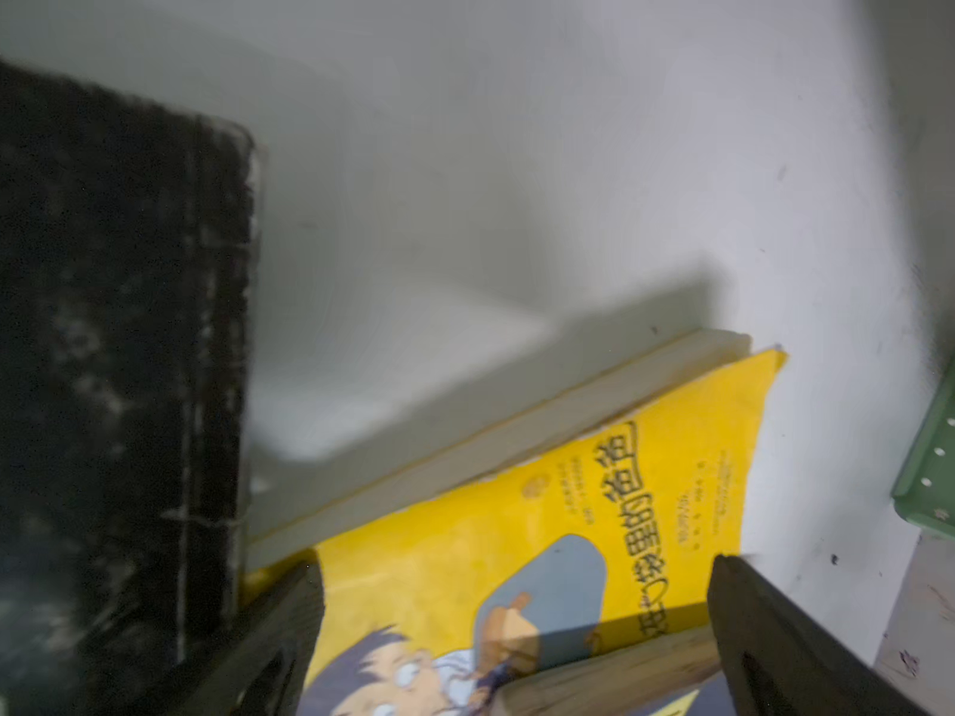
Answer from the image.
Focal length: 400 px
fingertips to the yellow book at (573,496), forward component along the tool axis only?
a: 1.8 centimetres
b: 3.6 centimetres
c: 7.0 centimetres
b
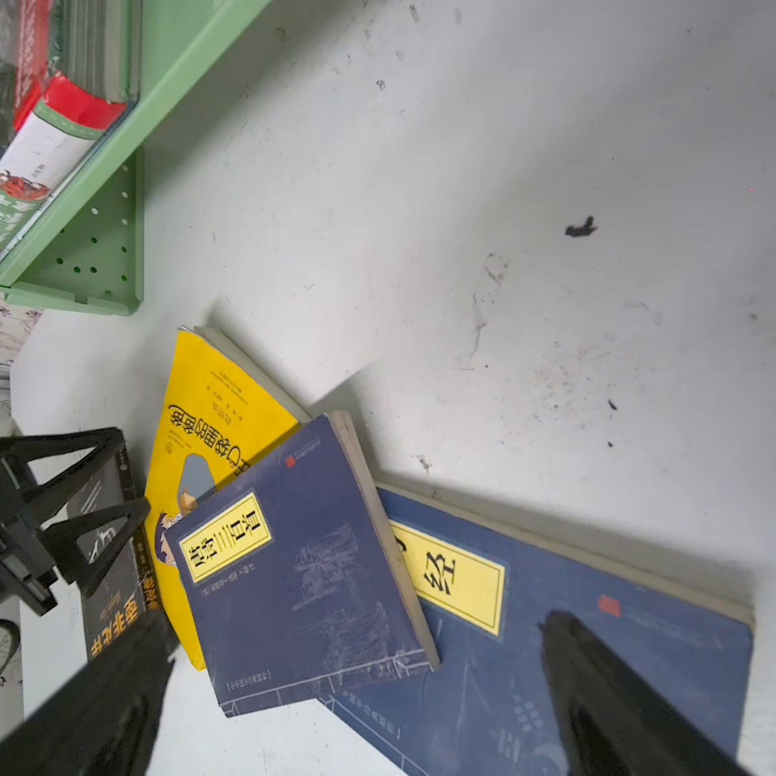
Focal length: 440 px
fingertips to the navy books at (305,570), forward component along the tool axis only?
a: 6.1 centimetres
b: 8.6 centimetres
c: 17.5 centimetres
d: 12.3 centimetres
d
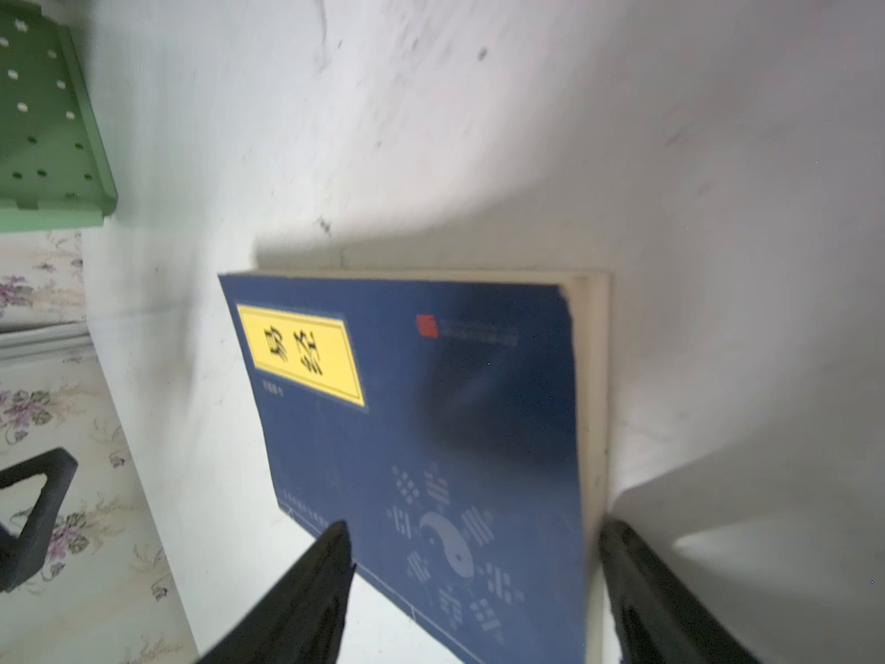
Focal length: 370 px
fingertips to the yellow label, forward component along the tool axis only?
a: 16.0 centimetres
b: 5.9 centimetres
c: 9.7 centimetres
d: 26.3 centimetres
b
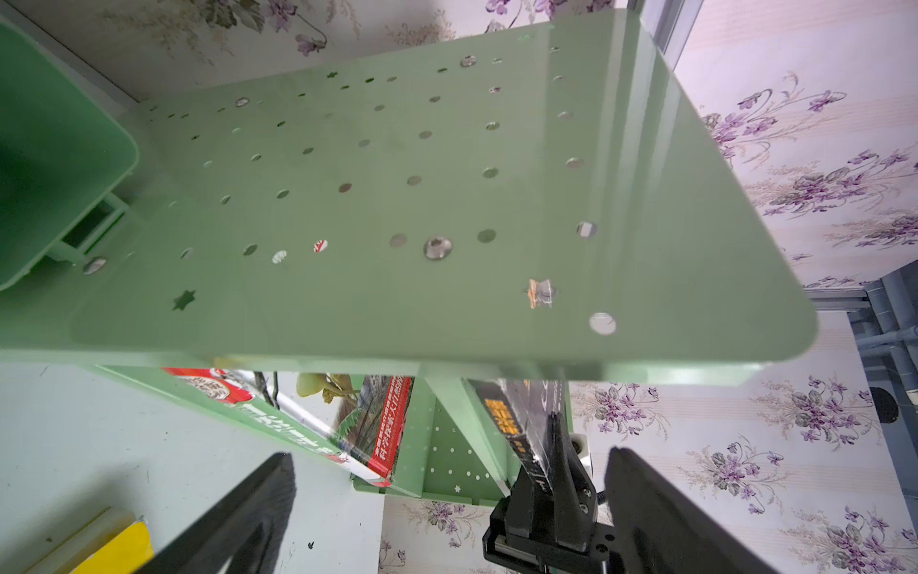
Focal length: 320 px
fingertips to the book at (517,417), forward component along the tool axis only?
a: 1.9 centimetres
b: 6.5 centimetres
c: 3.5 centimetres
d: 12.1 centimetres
c
